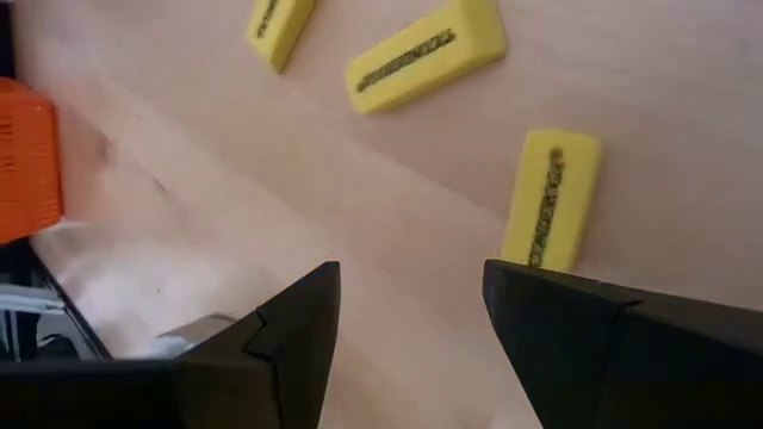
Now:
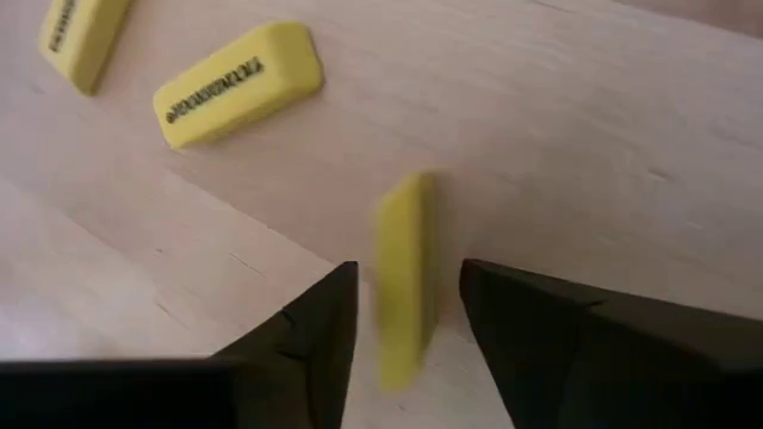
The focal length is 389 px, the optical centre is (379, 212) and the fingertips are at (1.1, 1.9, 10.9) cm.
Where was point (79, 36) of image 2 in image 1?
[281, 22]
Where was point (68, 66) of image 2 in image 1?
[271, 47]
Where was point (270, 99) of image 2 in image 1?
[460, 64]
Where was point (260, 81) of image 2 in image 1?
[452, 48]
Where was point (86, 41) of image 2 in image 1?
[287, 26]
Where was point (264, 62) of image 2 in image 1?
[456, 32]
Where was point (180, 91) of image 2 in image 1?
[374, 62]
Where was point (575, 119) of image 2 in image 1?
out of view
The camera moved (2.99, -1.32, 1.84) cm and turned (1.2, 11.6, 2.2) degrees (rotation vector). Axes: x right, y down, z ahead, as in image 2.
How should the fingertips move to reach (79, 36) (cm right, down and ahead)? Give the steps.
In image 1: (281, 22)
Lens distortion: small
With the camera's turn undone = (281, 22) rotated by (-1.2, -11.6, -2.2) degrees = (185, 23)
Disparity in x = 185 - 79 = 106 px
Pixels from centre = 185 - 379 = -194 px
Depth = (focal length × move right - pixels from centre × move ahead) / disparity = (389 × 2.99 - (-194) × 1.84) / 106 = (1163.11 - (-356.96)) / 106 = 1520.07 / 106 = 14.3 cm
Right of the camera ≈ -11.2 cm
Down from the camera ≈ -6.5 cm
Offset = (right, down, depth) - fingertips = (-11.2, -6.5, 14.3) - (1.1, 1.9, 10.9) = (-12.3, -8.4, 3.4) cm
Would closing now pinch that exact spot? no
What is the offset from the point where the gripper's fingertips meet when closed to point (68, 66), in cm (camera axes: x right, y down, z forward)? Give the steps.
In image 1: (271, 47)
Lens distortion: small
With the camera's turn undone = (271, 47) rotated by (-1.2, -11.6, -2.2) degrees = (174, 49)
Disparity in x = 174 - 68 = 106 px
Pixels from centre = 174 - 379 = -205 px
Depth = (focal length × move right - pixels from centre × move ahead) / disparity = (389 × 2.99 - (-205) × 1.84) / 106 = (1163.11 - (-377.2)) / 106 = 1540.31 / 106 = 14.5 cm
Right of the camera = (x - centre x) × depth / focal length = (68 - 379) × 14.5 / 389 = -11.6 cm
Down from the camera = (y - centre y) × depth / focal length = (66 - 212) × 14.5 / 389 = -5.4 cm
Offset = (right, down, depth) - fingertips = (-11.6, -5.4, 14.5) - (1.1, 1.9, 10.9) = (-12.7, -7.3, 3.6) cm
Would closing now pinch that exact spot? no
